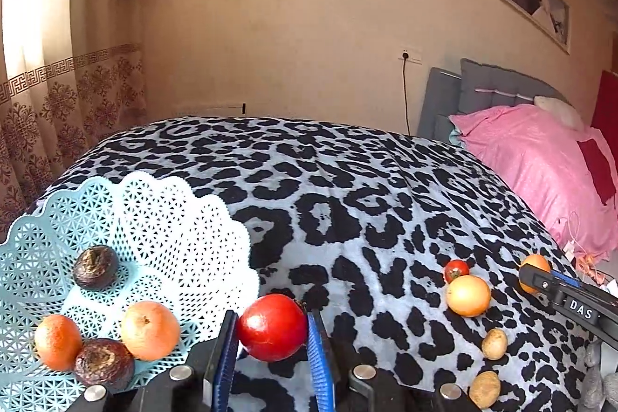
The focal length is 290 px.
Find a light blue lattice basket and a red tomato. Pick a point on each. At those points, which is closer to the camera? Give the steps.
Light blue lattice basket: pixel (181, 250), depth ≈ 22.9 cm
Red tomato: pixel (271, 329), depth ≈ 10.8 cm
Depths: 10.8 < 22.9
Answer: red tomato
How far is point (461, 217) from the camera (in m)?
0.318
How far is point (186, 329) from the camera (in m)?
0.193
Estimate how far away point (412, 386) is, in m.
0.171
